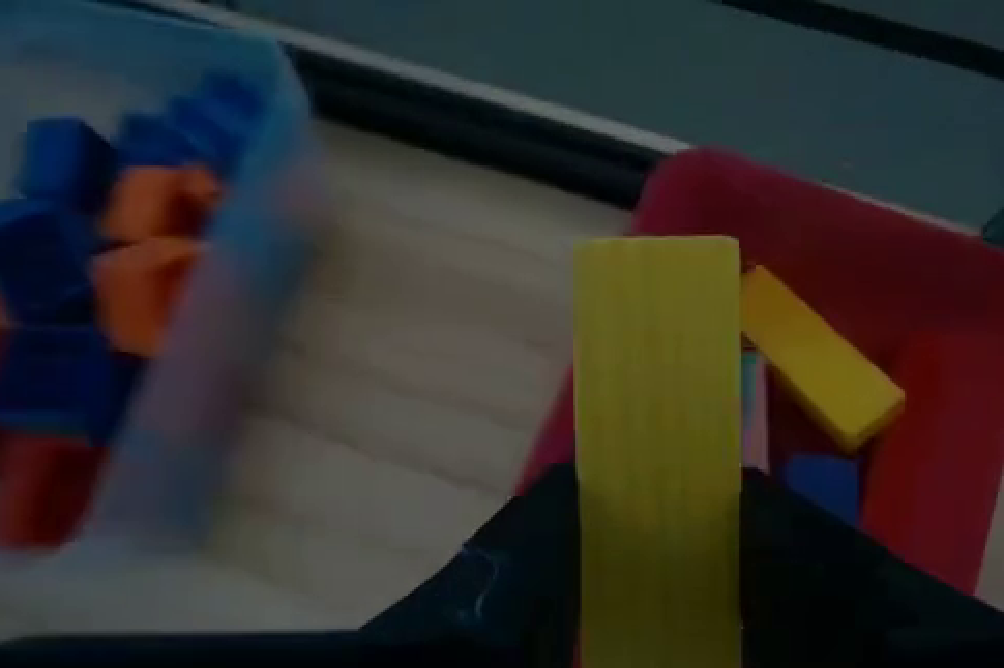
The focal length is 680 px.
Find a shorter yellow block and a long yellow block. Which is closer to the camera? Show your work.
Shorter yellow block: pixel (818, 356), depth ~ 23.6 cm
Long yellow block: pixel (657, 414), depth ~ 9.4 cm
Depths: 9.4 < 23.6
Closer to the camera: long yellow block
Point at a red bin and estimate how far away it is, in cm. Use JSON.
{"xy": [870, 238], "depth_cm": 22.6}
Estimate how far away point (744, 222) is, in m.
0.239
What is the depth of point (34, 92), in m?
0.311
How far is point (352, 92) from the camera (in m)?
0.299
